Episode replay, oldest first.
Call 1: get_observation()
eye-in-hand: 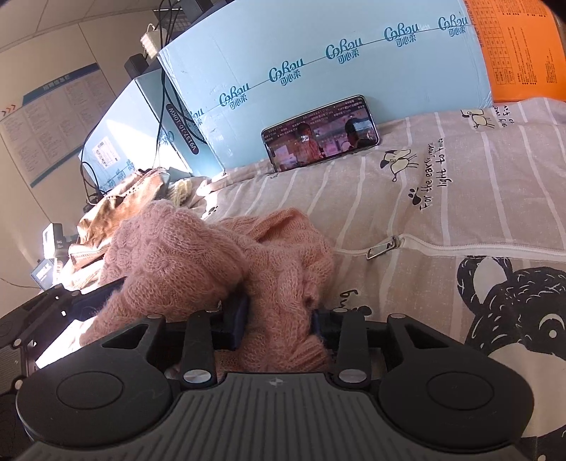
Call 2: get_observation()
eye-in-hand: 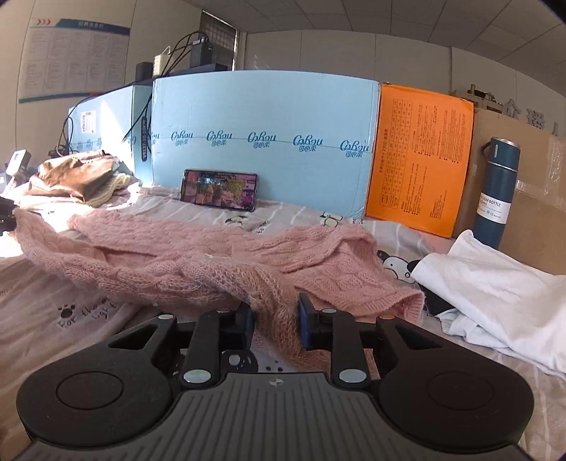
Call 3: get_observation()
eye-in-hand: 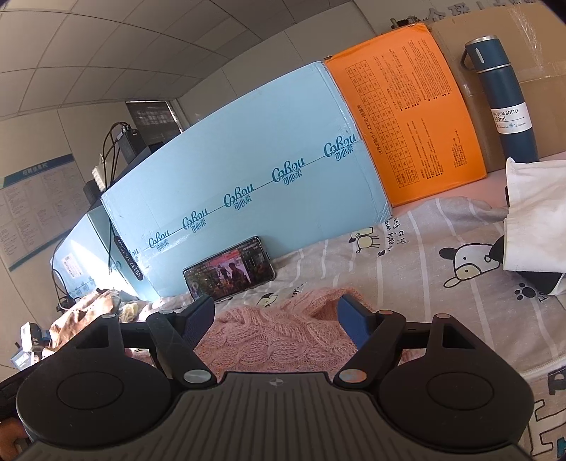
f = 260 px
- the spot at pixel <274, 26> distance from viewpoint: 288.1 cm
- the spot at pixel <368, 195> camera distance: 38.9 cm
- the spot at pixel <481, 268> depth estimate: 18.6 cm
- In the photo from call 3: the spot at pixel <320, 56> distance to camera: 315.8 cm
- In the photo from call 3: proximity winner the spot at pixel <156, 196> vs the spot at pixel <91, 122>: the spot at pixel <156, 196>
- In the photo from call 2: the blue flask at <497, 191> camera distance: 32.4 cm
